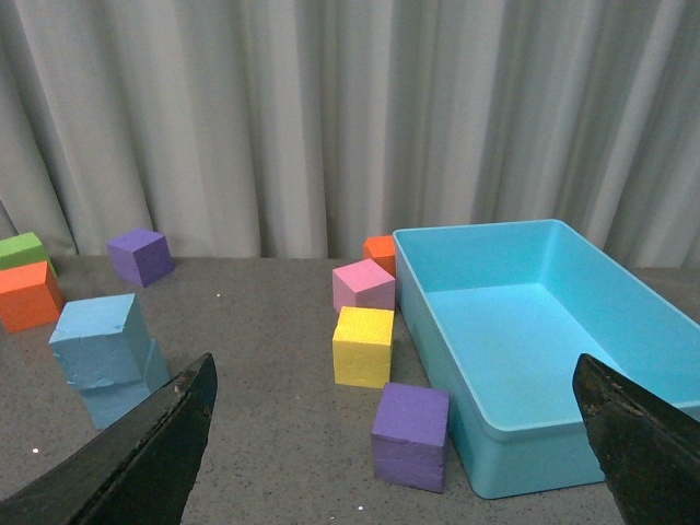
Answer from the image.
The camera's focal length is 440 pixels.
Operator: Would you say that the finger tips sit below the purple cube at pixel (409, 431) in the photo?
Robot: no
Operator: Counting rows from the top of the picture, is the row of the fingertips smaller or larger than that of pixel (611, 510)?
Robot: smaller
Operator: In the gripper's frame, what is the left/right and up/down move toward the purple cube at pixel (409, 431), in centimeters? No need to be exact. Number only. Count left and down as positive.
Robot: -4, 22
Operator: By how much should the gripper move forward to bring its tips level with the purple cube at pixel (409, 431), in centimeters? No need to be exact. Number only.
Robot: 16
